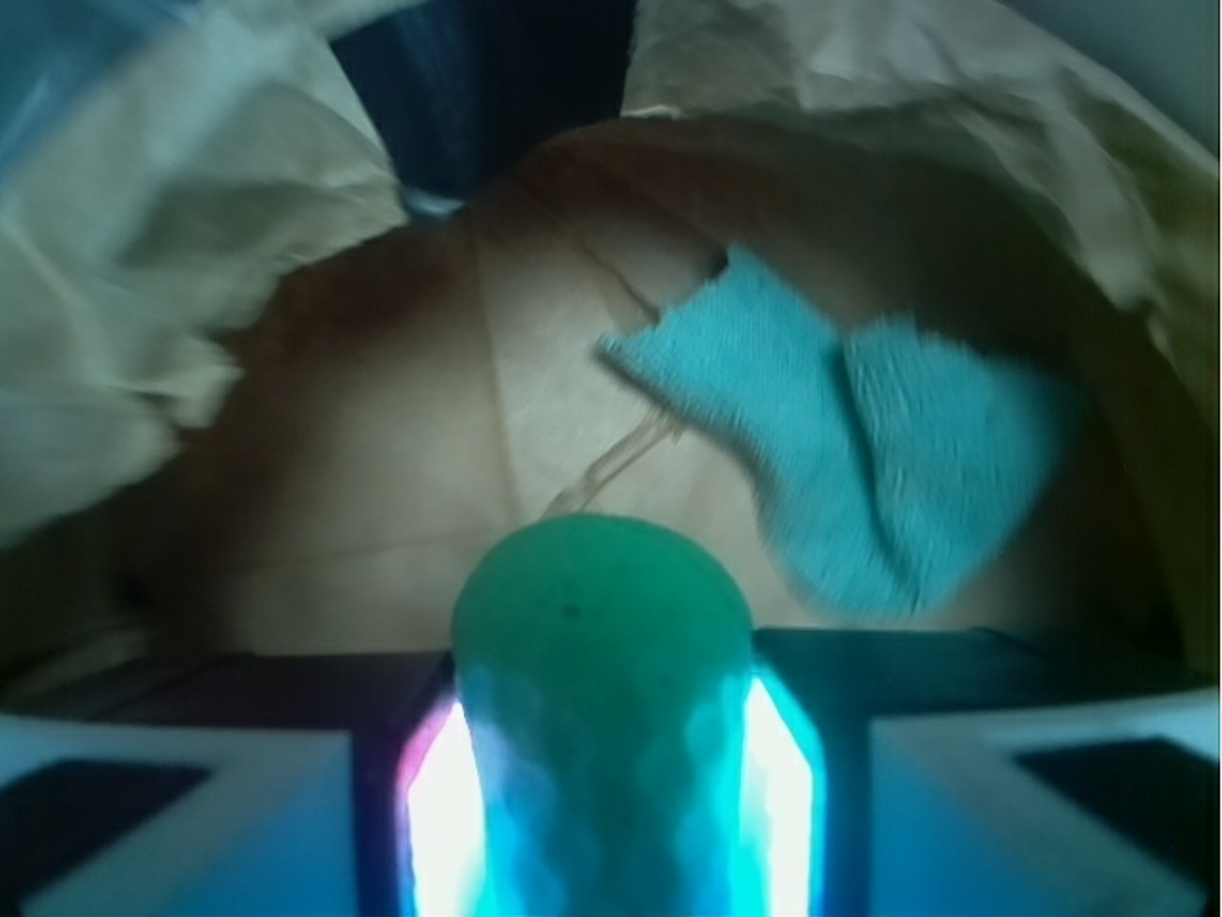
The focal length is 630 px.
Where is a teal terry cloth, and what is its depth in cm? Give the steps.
Location: (902, 449)
Edge pixels: (600, 352), (1019, 524)
Size in the image = sqrt((1019 - 600)**2 + (524 - 352)**2) = 453 px
Physical size ~ 10.9 cm
Distance = focal length * physical size / size in the image = 630 * 10.9 / 453 = 15.2 cm
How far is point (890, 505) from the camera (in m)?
0.15
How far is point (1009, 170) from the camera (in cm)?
8.9
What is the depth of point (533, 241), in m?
0.17
